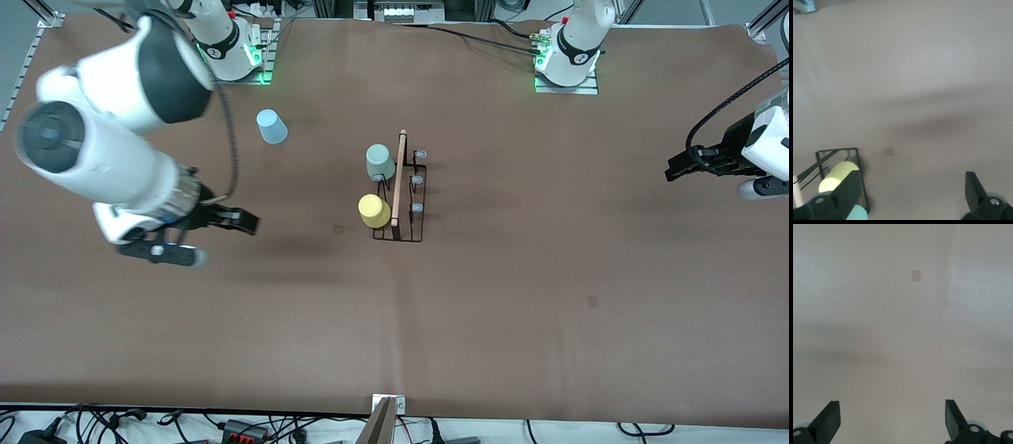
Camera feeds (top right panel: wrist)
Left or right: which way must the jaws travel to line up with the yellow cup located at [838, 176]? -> Easy: left.
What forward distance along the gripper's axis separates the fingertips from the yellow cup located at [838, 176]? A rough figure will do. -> Still 25 centimeters.
